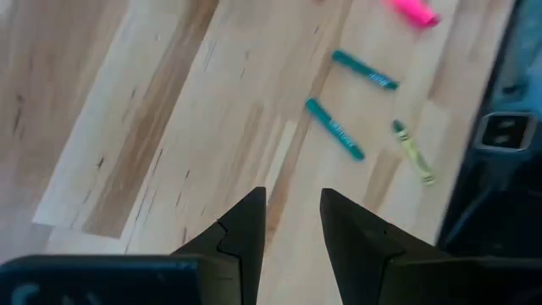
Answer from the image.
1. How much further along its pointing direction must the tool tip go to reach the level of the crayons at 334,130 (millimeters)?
Approx. 134 mm.
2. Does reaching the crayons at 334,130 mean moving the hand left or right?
Right.
